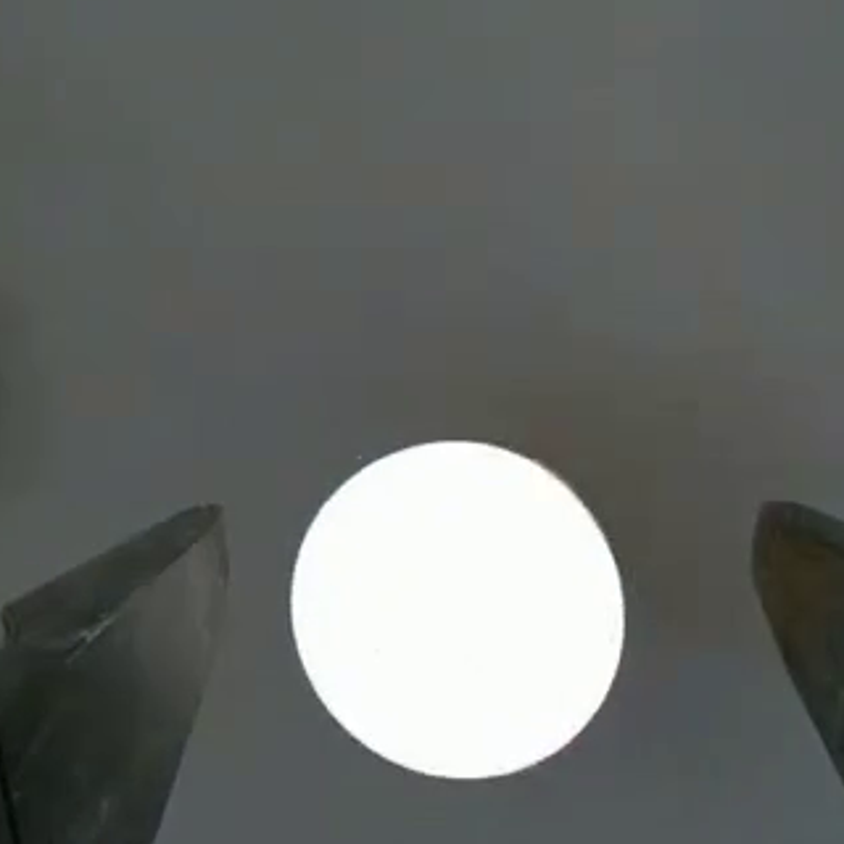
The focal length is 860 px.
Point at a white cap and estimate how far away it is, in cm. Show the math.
Position in the image: (457, 610)
Edge pixels: (457, 441), (457, 779)
Size in the image = 779 - 441 = 338 px
Actual size ≈ 4.7 cm
Distance from the camera = focal length * actual size / size in the image = 860 * 4.7 / 338 = 12.0 cm
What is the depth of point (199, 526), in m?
0.096
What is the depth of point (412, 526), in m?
0.119
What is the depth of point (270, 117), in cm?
19.5
